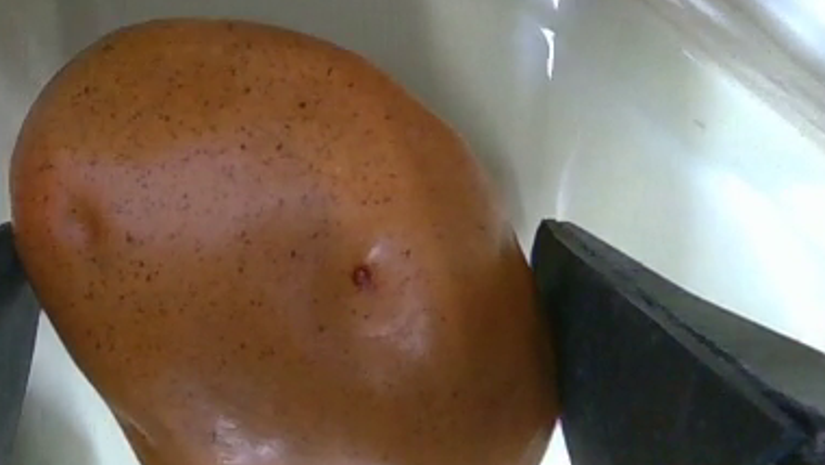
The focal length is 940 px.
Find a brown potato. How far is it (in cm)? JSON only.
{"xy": [281, 277], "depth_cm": 10.9}
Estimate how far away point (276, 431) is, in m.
0.110
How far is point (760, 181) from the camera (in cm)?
15.2
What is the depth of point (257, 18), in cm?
15.5
